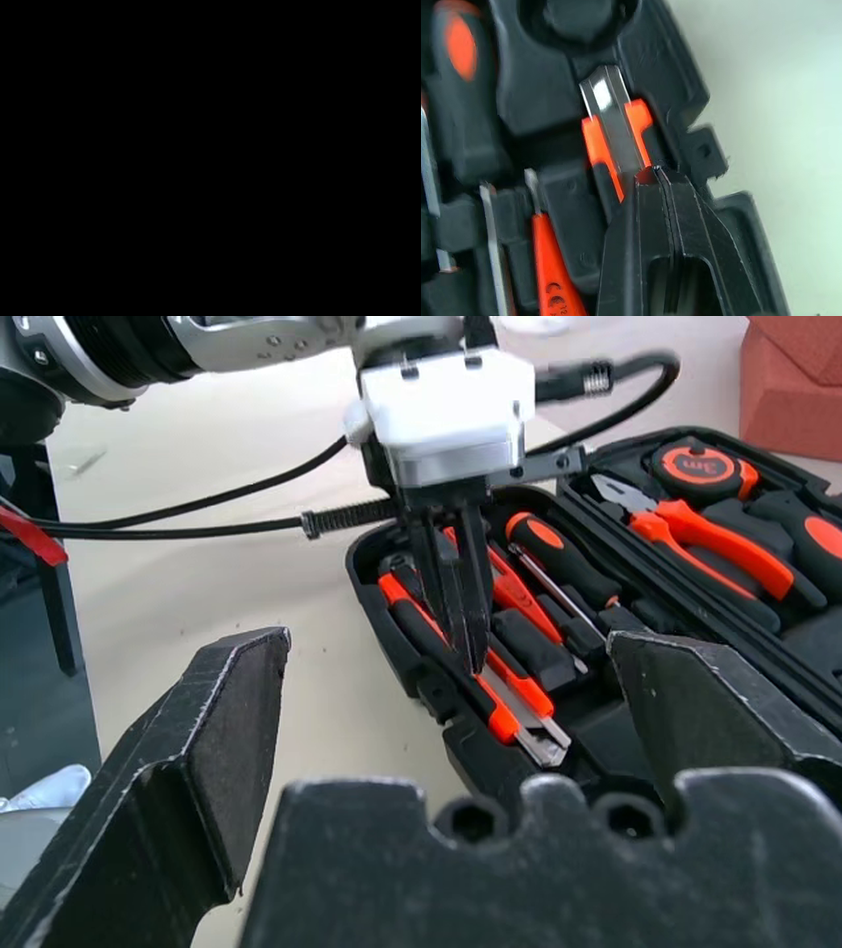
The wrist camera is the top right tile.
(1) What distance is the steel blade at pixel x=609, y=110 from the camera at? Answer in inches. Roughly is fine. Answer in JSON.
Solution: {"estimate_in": 5}
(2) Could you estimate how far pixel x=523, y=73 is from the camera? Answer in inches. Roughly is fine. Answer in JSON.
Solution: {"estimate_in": 5}
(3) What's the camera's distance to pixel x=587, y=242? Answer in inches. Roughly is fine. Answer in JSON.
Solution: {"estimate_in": 4}
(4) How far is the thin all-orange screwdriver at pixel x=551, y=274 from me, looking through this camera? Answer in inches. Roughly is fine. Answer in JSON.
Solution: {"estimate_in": 4}
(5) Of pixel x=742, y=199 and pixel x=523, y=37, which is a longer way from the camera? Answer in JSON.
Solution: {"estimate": "pixel x=523, y=37"}
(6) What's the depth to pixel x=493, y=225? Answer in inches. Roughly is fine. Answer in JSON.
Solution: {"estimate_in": 4}
